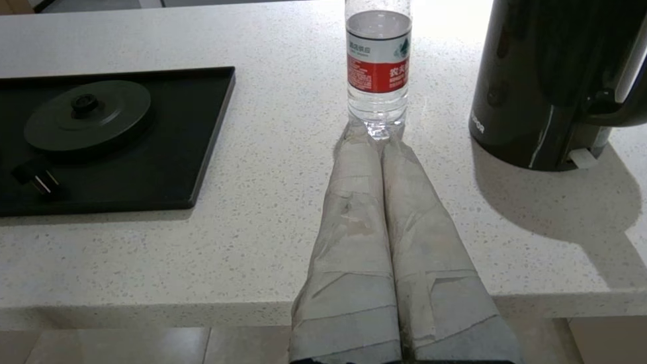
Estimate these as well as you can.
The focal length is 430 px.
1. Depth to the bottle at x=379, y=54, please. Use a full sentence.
Measured from the camera, the bottle at x=379, y=54 is 38 cm away.
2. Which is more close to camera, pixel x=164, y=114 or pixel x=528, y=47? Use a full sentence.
Checking pixel x=164, y=114 against pixel x=528, y=47, the one with less depth is pixel x=528, y=47.
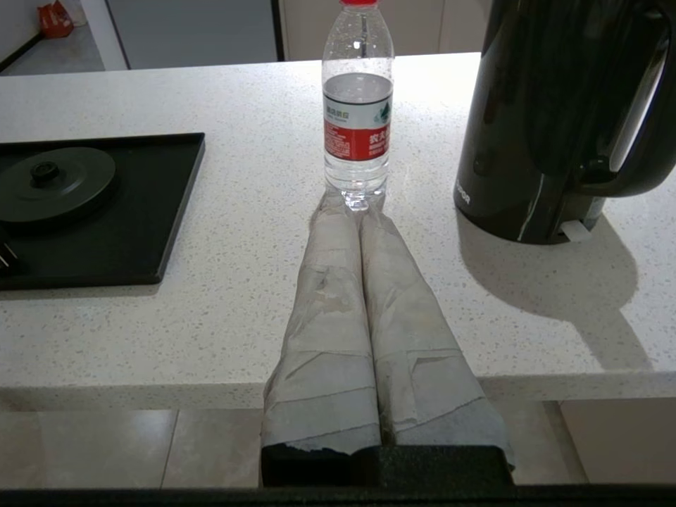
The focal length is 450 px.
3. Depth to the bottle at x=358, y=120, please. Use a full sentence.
Measured from the camera, the bottle at x=358, y=120 is 39 cm away.
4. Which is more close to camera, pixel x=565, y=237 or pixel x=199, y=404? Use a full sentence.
Checking pixel x=565, y=237 against pixel x=199, y=404, the one with less depth is pixel x=199, y=404.
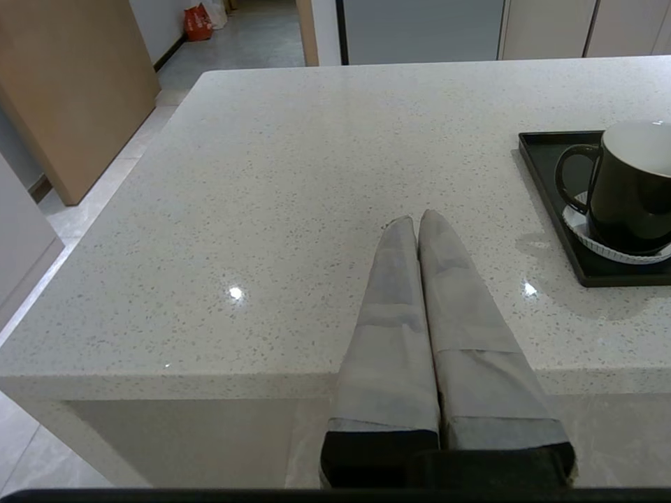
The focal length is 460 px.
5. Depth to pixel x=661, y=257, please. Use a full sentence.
Measured from the camera, pixel x=661, y=257 is 37 cm away.
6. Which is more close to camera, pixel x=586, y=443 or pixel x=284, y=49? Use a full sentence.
Checking pixel x=586, y=443 against pixel x=284, y=49, the one with less depth is pixel x=586, y=443.
